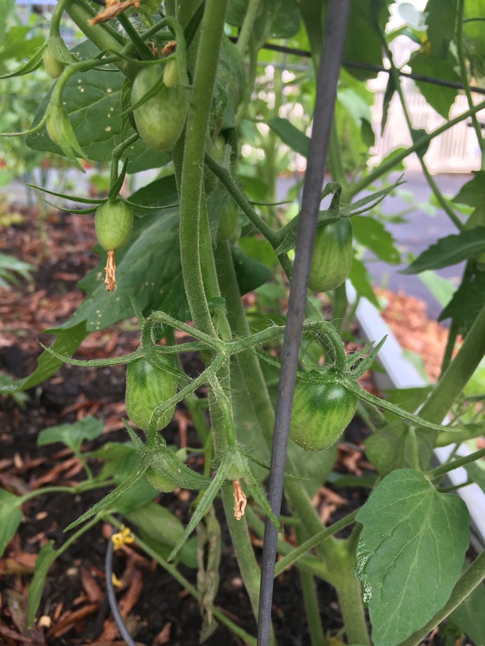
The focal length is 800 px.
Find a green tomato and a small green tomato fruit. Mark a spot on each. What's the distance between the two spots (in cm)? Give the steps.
Green tomato: pixel (158, 110), depth ≈ 20.6 cm
Small green tomato fruit: pixel (148, 392), depth ≈ 23.0 cm
Difference across the image ≈ 7.5 cm
Depth difference = 23.0 − 20.6 = 2.4 cm
Straight-line distance = √(difference across the image² + depth difference²) = √(7.5² + 2.4²) = 7.9 cm
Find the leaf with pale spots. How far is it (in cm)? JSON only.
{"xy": [95, 116], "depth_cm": 28.6}
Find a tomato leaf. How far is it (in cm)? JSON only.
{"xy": [39, 578], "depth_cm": 35.2}
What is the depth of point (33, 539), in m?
0.433
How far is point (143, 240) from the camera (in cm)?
31.0
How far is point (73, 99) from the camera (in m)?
0.280
